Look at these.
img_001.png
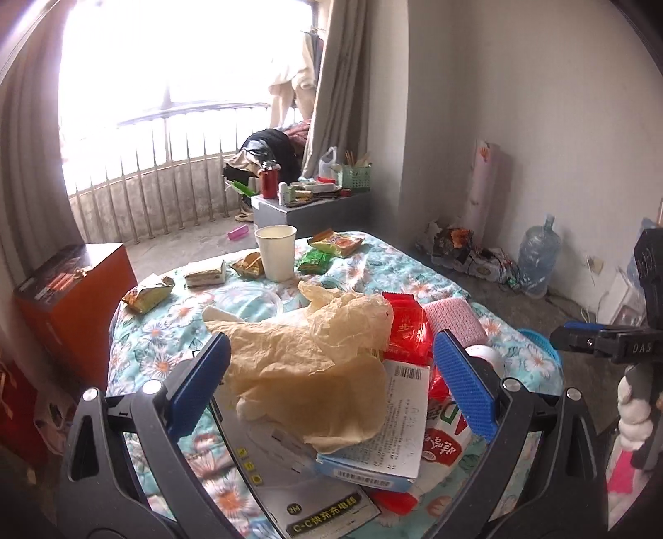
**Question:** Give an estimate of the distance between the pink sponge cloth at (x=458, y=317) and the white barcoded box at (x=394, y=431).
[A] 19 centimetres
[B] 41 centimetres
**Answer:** A

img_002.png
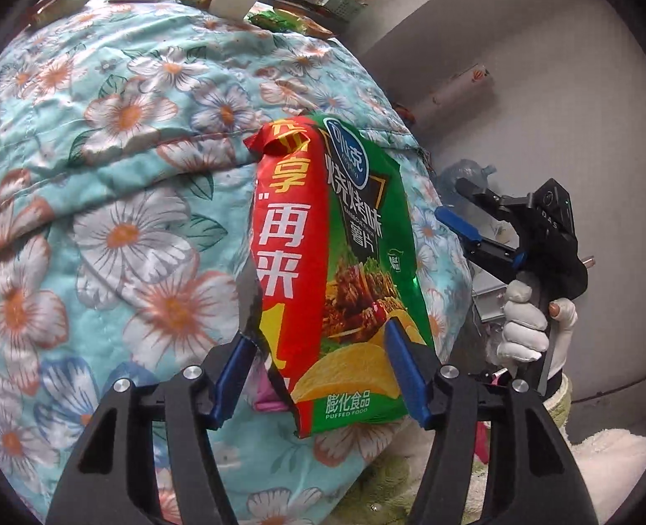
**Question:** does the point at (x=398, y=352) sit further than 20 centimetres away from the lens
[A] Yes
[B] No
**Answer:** B

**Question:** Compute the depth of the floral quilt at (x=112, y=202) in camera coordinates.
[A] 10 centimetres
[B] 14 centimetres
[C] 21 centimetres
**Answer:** A

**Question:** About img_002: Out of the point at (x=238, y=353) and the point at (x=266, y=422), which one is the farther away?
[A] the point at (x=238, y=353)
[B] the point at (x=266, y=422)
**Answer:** B

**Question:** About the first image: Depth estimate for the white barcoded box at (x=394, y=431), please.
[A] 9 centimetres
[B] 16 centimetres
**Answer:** B

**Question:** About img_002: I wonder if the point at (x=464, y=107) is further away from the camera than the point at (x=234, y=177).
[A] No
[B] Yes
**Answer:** B

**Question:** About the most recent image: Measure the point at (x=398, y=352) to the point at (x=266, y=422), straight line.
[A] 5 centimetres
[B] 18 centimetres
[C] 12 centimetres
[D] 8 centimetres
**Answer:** D

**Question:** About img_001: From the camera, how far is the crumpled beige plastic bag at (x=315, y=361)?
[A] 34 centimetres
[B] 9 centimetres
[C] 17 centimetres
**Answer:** C

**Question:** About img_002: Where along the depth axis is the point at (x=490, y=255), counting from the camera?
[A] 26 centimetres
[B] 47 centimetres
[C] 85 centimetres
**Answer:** A

